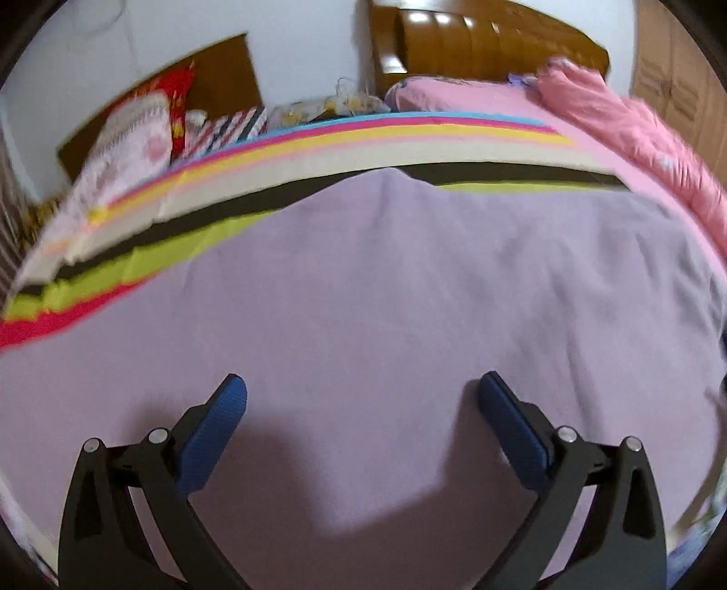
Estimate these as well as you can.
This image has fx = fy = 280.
Depth reading at the spot at (316, 316)? Give it in cm.
12.5
Could you estimate how far the spot at (187, 348) is from the camera? Give it in cm.
11.9
Checking: how far is the spot at (246, 89) from my camera right now? Give it in cm.
105.5
Check whether the distance from the camera to the spot at (423, 357) exceeds 8.2 cm. Yes or no?
Yes.
Am I right that the spot at (271, 372) is closer to the camera than the spot at (492, 405), or not? Yes or no?
No.
Determine whether the spot at (326, 497) is positioned at a distance of less than 20 cm from the camera. Yes or no?
Yes.
